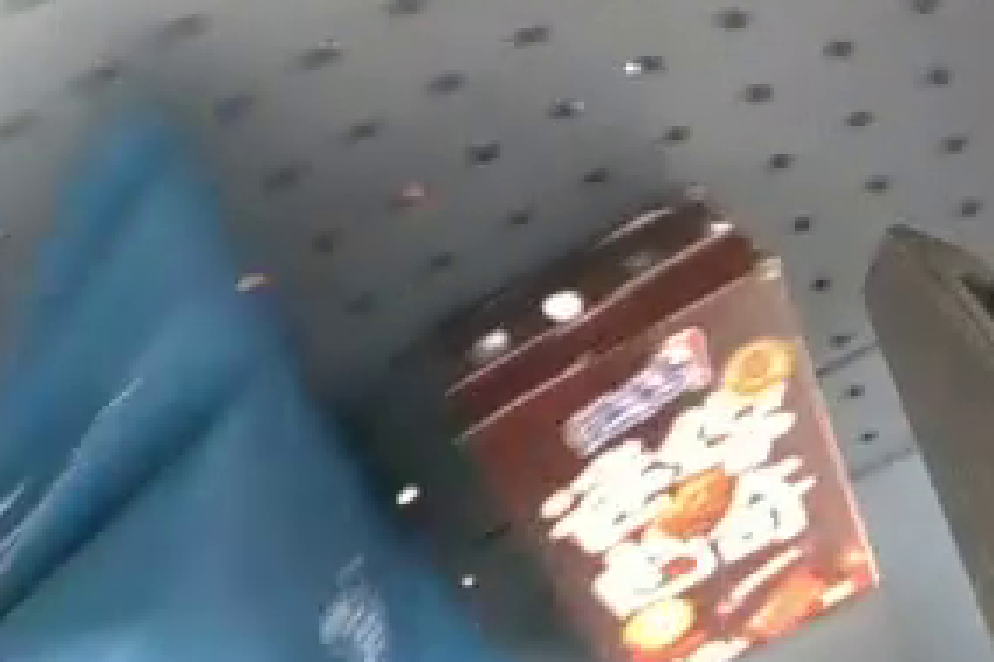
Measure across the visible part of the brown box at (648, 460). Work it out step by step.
Physical span ≈ 9.3 cm
Edge pixels: (513, 534), (811, 372)
Span in the image = √((811 - 513)² + (534 - 372)²) = 339 px
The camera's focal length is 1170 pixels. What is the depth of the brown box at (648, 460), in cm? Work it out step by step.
Distance = focal length × physical span / span in the image = 1170 × 9.3 / 339 = 32.1 cm
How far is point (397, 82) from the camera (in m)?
0.299
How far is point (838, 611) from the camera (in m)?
0.376
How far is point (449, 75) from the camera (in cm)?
30.3
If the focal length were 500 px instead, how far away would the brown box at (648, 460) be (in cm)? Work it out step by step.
Distance = focal length × physical span / span in the image = 500 × 9.3 / 339 = 13.7 cm
